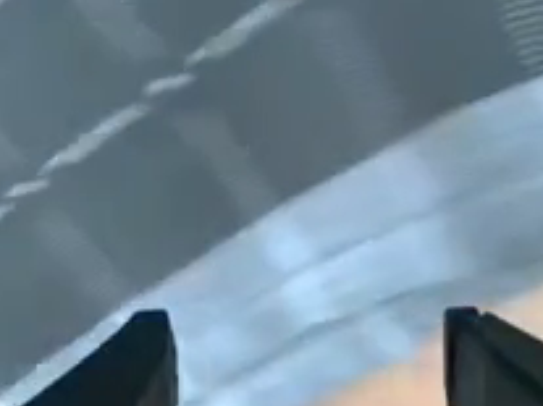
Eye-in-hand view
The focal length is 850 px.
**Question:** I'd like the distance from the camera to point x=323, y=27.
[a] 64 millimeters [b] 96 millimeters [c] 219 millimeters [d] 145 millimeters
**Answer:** [d]

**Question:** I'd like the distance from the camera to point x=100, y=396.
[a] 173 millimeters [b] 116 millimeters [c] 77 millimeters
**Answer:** [c]

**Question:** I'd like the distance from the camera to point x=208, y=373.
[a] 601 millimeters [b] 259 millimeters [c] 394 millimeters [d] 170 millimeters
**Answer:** [d]

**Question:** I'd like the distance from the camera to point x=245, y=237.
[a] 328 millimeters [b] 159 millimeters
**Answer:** [b]

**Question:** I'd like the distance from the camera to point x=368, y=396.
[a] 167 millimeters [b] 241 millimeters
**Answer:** [a]

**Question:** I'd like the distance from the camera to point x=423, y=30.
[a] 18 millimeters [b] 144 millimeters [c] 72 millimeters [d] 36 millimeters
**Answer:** [b]

